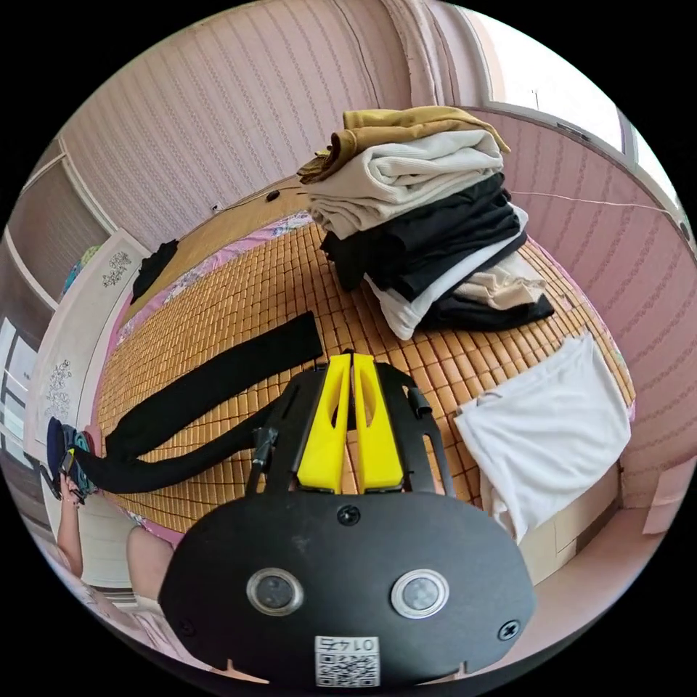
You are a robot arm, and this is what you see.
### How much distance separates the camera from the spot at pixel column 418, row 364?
It's about 30.6 cm away.

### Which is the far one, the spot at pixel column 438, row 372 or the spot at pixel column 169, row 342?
The spot at pixel column 169, row 342, I'd say.

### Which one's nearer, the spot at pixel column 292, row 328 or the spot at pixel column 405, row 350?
Should be the spot at pixel column 405, row 350.

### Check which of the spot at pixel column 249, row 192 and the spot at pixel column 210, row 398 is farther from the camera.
My answer is the spot at pixel column 249, row 192.

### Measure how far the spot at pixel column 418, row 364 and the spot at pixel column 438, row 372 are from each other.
Best guess: 3.4 cm.

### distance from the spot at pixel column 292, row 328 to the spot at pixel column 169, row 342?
That's roughly 52.2 cm.

